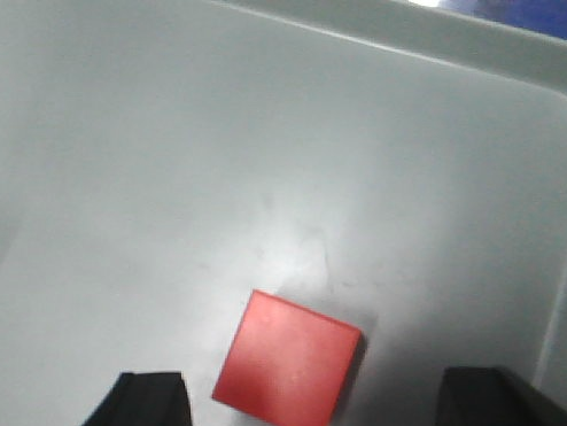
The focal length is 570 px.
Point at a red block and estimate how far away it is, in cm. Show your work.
Location: (292, 353)
Edges: (266, 420), (309, 309)
Size in the image = √((309 - 266)² + (420 - 309)²) = 119 px
Physical size ≈ 3.5 cm
Distance from the camera = focal length · physical size / size in the image = 570 · 3.5 / 119 = 16.8 cm
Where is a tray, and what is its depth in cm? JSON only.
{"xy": [416, 172], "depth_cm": 20.9}
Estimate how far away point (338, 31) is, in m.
0.221
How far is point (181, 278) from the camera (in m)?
0.218
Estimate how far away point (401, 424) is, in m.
0.199
